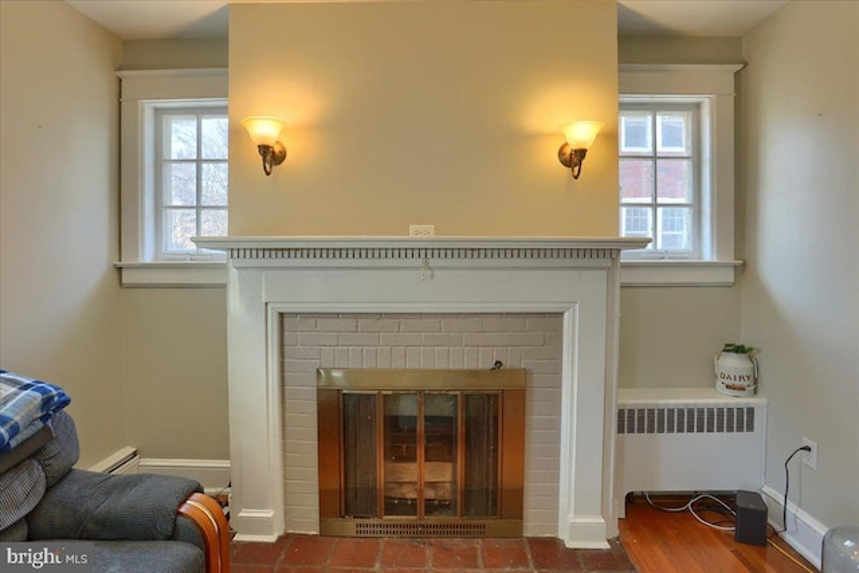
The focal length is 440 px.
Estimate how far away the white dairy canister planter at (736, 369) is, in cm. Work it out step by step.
Edges: (736, 343), (736, 396)
Physical size ~ 25.5 cm
Apparent size = 396 - 343 = 53 px
Distance = focal length * physical size / apparent size = 440 * 25.5 / 53 = 211.7 cm
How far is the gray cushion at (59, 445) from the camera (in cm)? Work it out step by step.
Edges: (73, 419), (46, 485)
Physical size ~ 22.6 cm
Apparent size = sqrt((73 - 46)**2 + (485 - 419)**2) = 71 px
Distance = focal length * physical size / apparent size = 440 * 22.6 / 71 = 140.1 cm
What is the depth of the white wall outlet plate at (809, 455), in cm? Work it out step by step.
Edges: (810, 439), (810, 467)
Physical size ~ 12.0 cm
Apparent size = 467 - 439 = 28 px
Distance = focal length * physical size / apparent size = 440 * 12.0 / 28 = 188.6 cm
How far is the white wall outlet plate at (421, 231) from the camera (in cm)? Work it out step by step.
Edges: (408, 230), (435, 230)
Physical size ~ 11.5 cm
Apparent size = 435 - 408 = 27 px
Distance = focal length * physical size / apparent size = 440 * 11.5 / 27 = 187.4 cm
